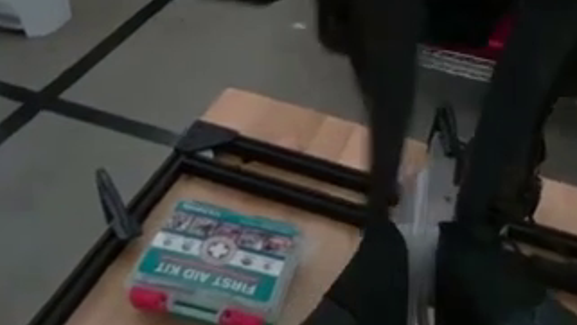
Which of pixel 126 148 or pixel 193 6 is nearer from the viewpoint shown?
pixel 126 148

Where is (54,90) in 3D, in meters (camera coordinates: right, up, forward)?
(-0.807, 0.253, 2.142)

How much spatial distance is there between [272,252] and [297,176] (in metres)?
0.157

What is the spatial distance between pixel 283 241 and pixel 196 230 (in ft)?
0.290

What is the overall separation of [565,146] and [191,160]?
5.706 ft

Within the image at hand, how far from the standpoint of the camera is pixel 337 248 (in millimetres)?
661

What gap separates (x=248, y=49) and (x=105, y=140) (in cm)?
74.3

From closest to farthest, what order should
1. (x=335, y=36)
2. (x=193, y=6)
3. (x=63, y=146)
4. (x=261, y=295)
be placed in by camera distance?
(x=335, y=36) < (x=261, y=295) < (x=63, y=146) < (x=193, y=6)

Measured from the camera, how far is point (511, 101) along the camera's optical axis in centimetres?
13.6

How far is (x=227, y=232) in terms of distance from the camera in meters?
0.609

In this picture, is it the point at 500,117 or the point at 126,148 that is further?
the point at 126,148

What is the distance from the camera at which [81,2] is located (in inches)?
102.57

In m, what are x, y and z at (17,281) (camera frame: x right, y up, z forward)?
(-0.671, -0.296, 1.554)

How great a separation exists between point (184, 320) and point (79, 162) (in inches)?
55.35

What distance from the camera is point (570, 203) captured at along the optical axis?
2.381 ft

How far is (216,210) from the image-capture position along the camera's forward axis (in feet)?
2.095

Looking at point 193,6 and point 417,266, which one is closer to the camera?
point 417,266

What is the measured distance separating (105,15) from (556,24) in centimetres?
261.2

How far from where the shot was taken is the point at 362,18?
0.155 metres

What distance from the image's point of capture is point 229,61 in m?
2.345

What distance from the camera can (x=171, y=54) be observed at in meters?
2.361

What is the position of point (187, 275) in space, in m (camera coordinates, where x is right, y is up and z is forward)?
(-0.093, -0.107, 0.572)

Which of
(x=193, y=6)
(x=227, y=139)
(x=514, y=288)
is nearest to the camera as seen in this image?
(x=514, y=288)
